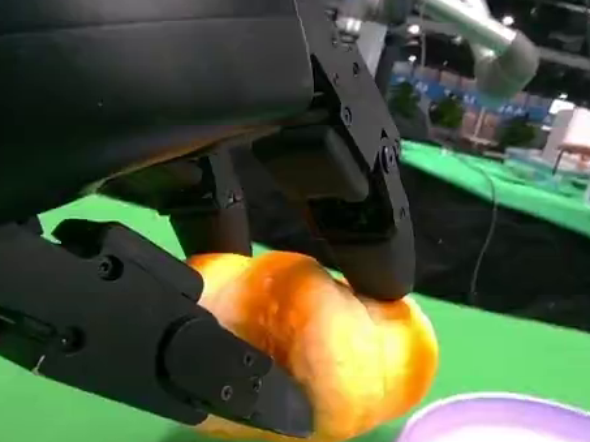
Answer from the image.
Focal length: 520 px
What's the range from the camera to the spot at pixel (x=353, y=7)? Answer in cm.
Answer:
141.5
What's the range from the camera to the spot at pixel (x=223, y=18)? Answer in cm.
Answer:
7.6
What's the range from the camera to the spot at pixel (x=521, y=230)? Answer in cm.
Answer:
79.9
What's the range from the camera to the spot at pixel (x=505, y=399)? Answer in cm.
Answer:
25.3
